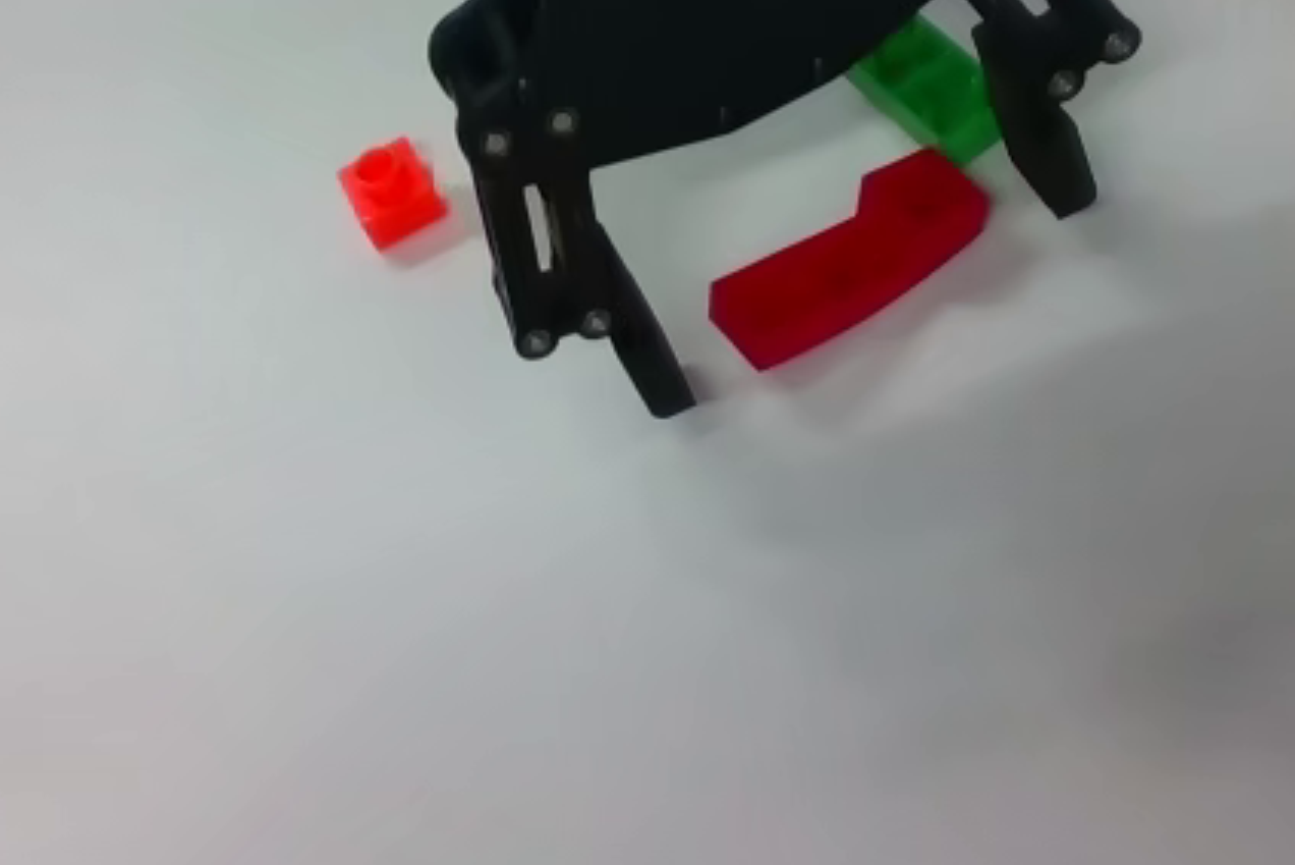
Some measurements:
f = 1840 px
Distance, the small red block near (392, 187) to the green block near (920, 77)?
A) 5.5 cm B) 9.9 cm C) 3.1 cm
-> B) 9.9 cm
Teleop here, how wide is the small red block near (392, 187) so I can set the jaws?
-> 1.6 cm.
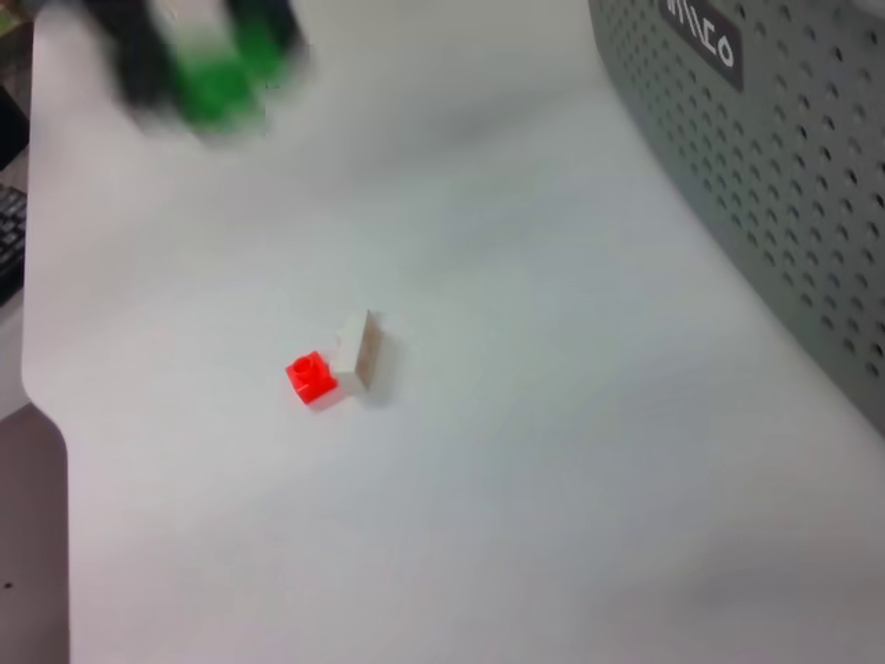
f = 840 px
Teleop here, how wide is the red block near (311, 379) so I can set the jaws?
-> 1.5 cm.
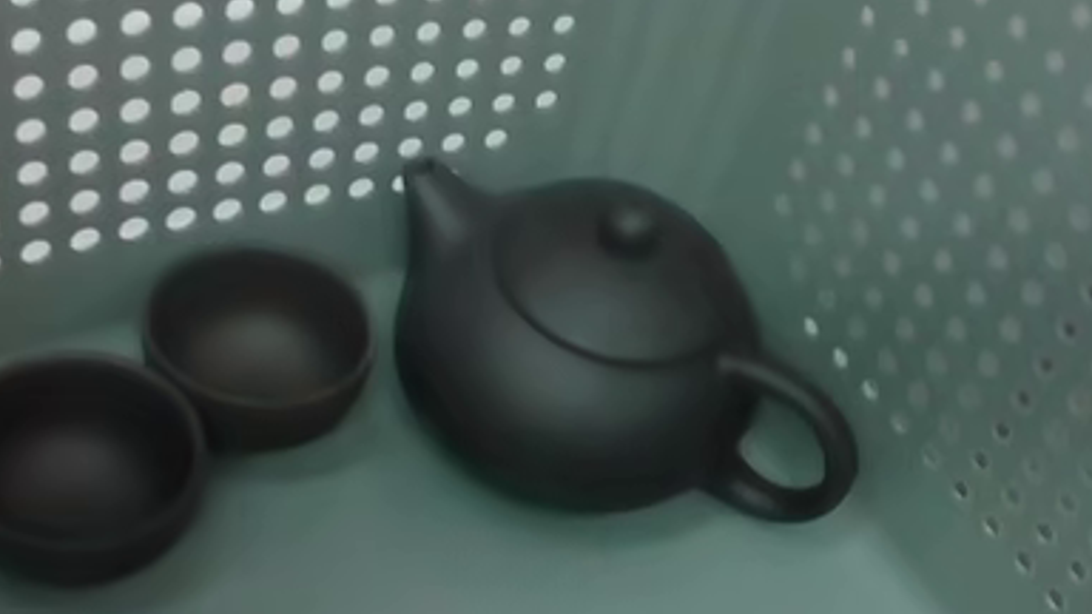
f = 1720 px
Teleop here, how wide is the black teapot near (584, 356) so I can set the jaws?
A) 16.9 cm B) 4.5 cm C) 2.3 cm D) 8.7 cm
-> D) 8.7 cm
